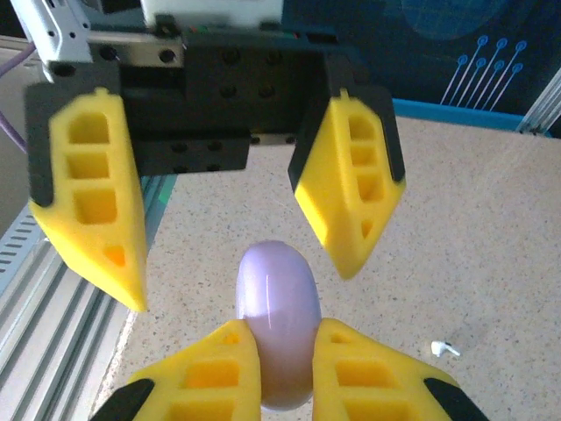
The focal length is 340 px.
- the spot at (464, 358) rearward offset from the spot at (262, 306) (inches): 11
- the spot at (324, 287) camera depth (inches): 16
- estimated depth of the spot at (115, 89) (inches): 4
- camera depth of the spot at (256, 281) (inches): 4
